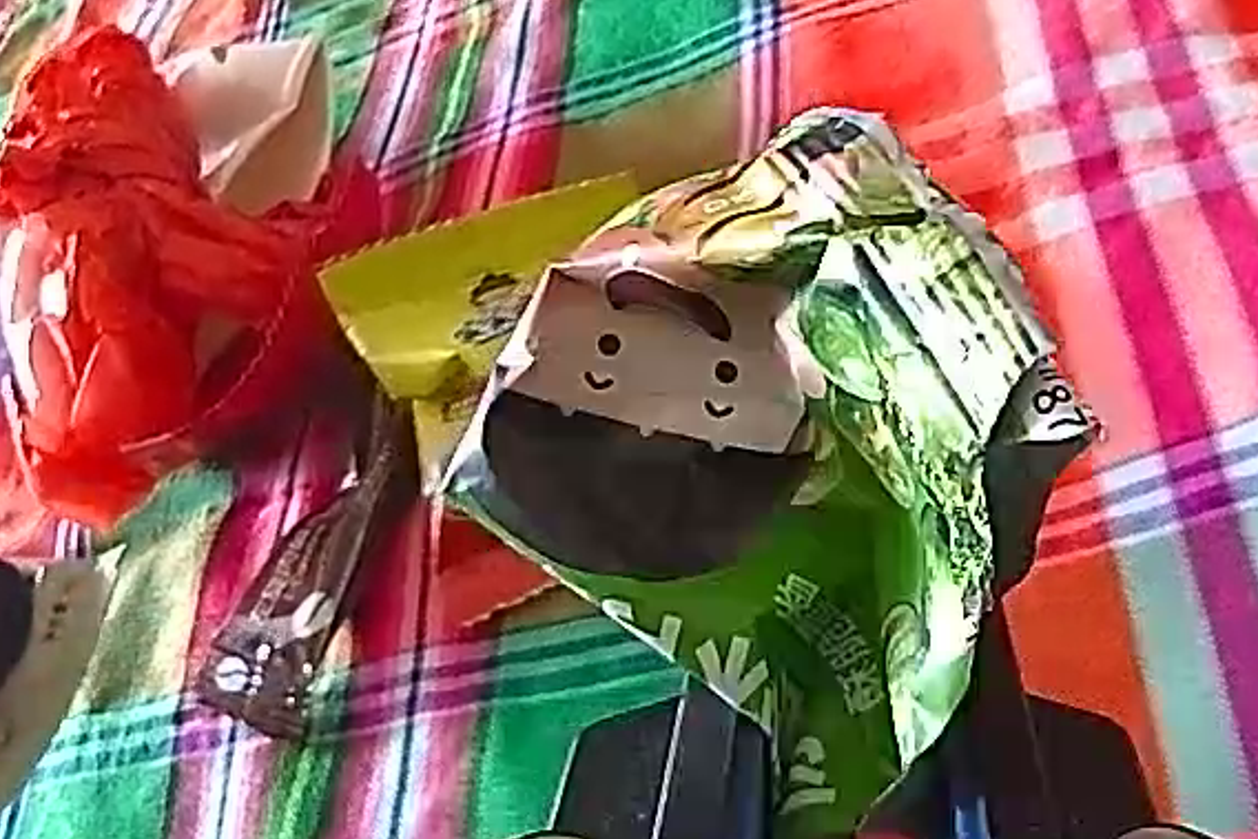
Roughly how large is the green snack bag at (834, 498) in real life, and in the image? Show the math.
Real span ≈ 4.0 cm
Edge pixels: (600, 231), (973, 657)
Span in the image = sqrt((973 - 600)^2 + (657 - 231)^2) = 566 px
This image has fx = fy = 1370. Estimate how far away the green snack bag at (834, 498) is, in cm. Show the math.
Distance = focal length * real span / span in the image = 1370 * 4.0 / 566 = 9.7 cm
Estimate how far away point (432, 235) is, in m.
0.215
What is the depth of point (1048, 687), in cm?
16.3
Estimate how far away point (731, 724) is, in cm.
9.3
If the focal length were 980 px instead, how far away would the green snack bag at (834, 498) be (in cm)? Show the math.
Distance = focal length * real span / span in the image = 980 * 4.0 / 566 = 6.9 cm
